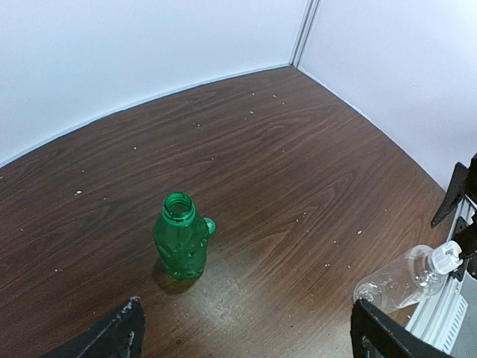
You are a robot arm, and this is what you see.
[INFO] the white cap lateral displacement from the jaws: Right 8.5 inches
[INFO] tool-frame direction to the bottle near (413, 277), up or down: Down
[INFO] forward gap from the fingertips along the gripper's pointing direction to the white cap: 3.8 inches
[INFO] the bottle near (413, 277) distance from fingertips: 9.6 inches
